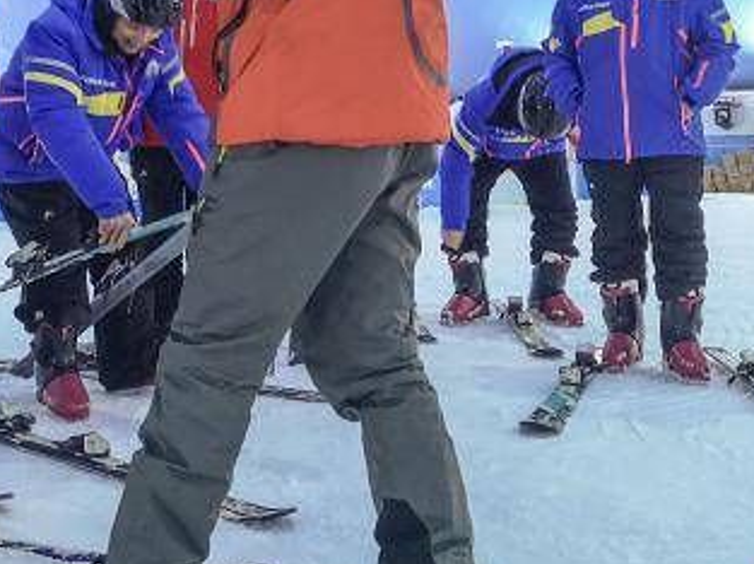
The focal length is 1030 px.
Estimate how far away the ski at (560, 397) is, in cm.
339.3
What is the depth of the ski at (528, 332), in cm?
458.4
